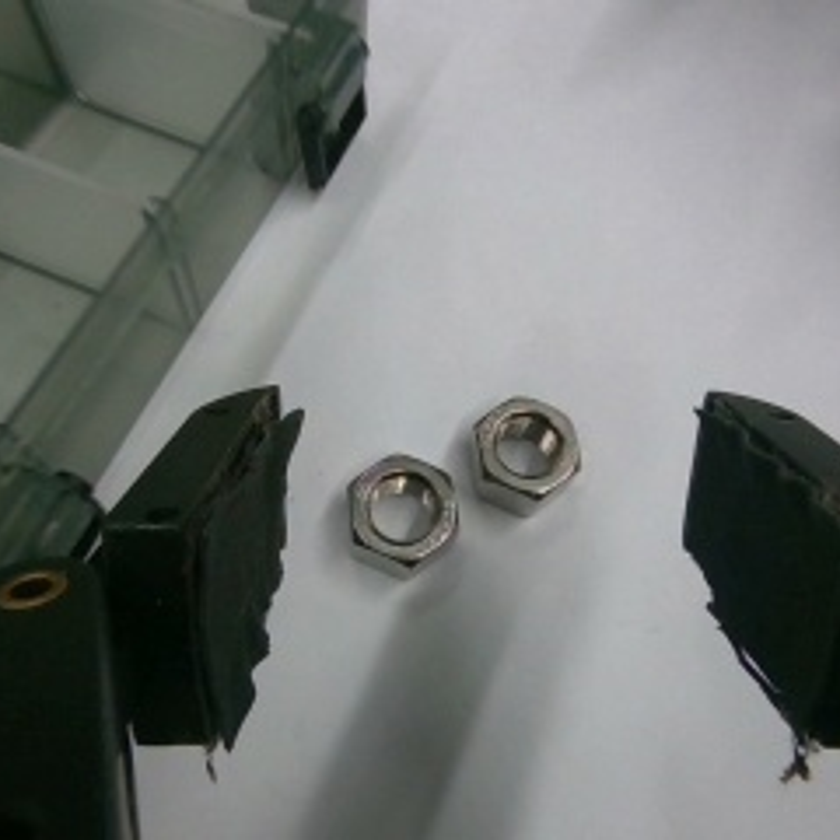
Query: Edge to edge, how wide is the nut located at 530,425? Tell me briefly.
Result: About 2.4cm.
